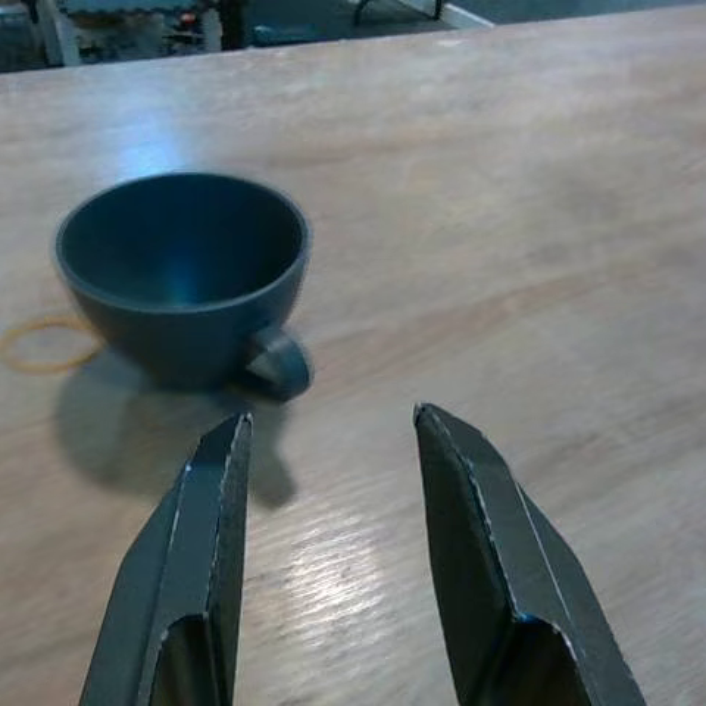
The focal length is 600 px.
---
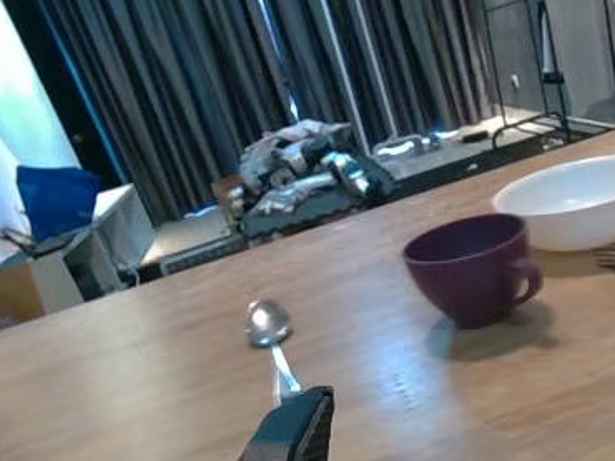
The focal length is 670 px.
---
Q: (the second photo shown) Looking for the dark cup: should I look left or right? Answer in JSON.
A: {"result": "right"}
